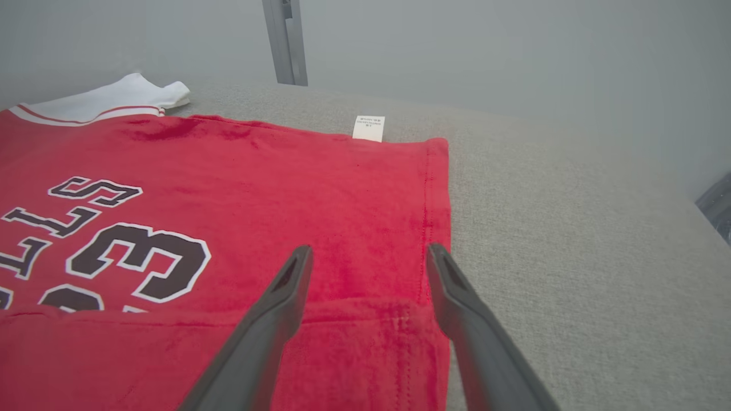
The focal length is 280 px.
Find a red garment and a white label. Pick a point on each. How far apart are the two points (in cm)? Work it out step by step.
Red garment: pixel (189, 198), depth ≈ 18.9 cm
White label: pixel (369, 123), depth ≈ 27.3 cm
Offset in the image plane ≈ 14.8 cm
Depth offset = 27.3 − 18.9 = 8.4 cm
Distance = √(offset in the image plane² + depth offset²) = √(14.8² + 8.4²) = 17.0 cm
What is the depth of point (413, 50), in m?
0.538
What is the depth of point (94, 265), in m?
0.154
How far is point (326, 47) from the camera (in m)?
0.573
